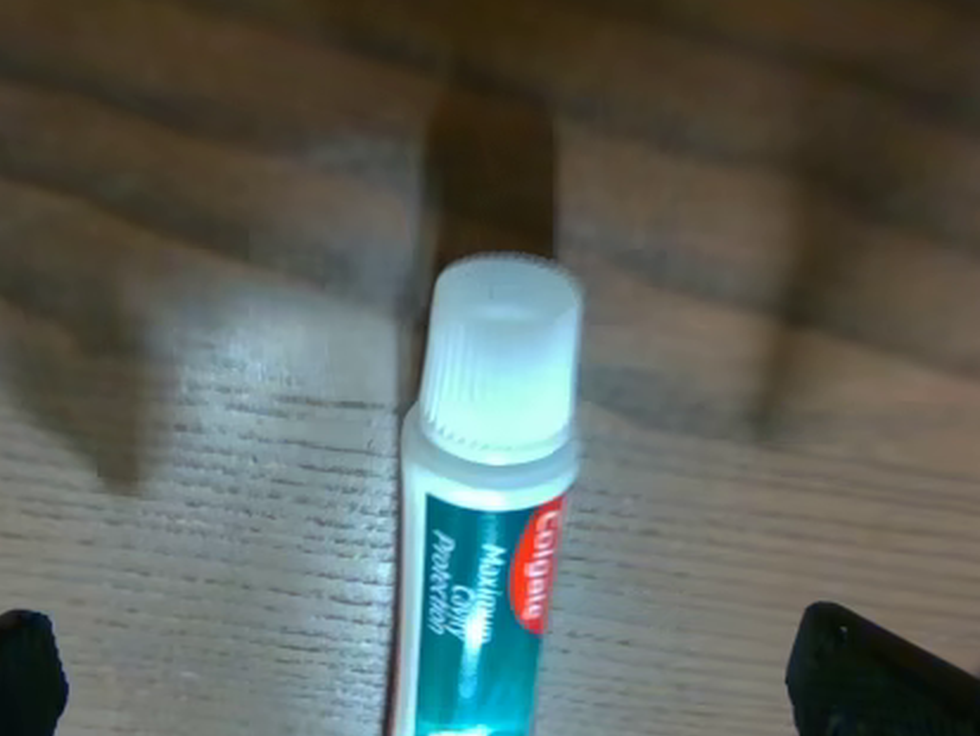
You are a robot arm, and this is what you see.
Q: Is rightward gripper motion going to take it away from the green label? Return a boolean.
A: false
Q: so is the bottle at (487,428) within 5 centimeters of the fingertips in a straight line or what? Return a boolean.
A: true
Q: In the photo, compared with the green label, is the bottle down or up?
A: up
